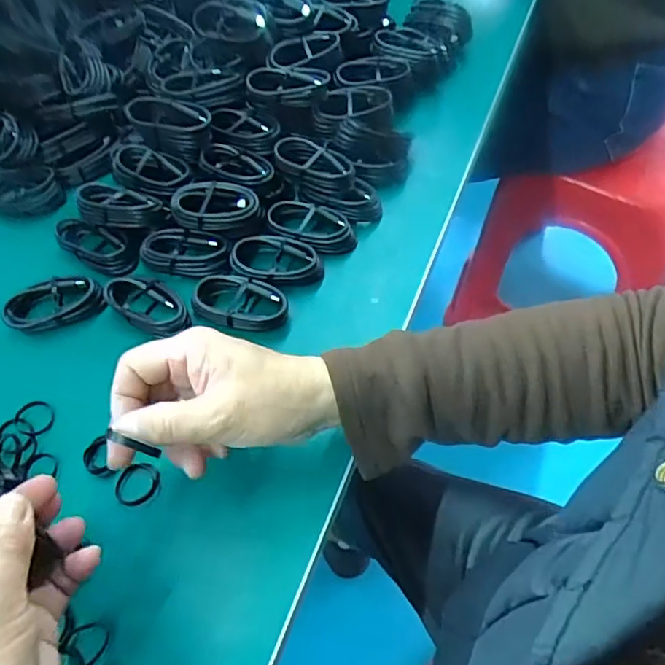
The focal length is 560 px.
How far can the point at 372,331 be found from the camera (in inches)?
16.70

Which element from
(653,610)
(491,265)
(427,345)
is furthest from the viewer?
(491,265)

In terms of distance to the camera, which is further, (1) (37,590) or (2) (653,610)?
(1) (37,590)

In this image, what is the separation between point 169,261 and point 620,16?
2.058 feet

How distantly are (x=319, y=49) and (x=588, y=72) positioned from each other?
41.6 centimetres

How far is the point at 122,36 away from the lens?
0.55 m

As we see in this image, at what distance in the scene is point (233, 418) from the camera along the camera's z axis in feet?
0.92

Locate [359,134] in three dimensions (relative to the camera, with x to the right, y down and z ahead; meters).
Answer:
(0.023, -0.168, 0.478)

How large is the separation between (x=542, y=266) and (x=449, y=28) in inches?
34.10

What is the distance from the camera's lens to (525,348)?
0.33m

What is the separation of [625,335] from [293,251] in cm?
24.0

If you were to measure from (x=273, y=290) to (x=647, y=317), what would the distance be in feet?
0.80

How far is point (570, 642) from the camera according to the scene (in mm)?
164

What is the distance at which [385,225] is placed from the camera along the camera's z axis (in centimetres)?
47.0

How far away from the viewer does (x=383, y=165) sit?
0.49 meters

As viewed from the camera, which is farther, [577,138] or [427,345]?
[577,138]

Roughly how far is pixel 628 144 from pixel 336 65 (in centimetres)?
51.9

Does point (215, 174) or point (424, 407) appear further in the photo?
point (215, 174)

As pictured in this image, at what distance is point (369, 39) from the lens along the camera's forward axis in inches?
21.25

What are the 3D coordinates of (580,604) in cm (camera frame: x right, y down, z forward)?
(7.3, 8.0, 16.7)

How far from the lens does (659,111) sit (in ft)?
2.62

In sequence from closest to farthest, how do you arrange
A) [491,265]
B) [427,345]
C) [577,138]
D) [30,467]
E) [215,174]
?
[427,345]
[30,467]
[215,174]
[577,138]
[491,265]

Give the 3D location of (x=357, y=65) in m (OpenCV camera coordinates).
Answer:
(0.023, -0.248, 0.522)
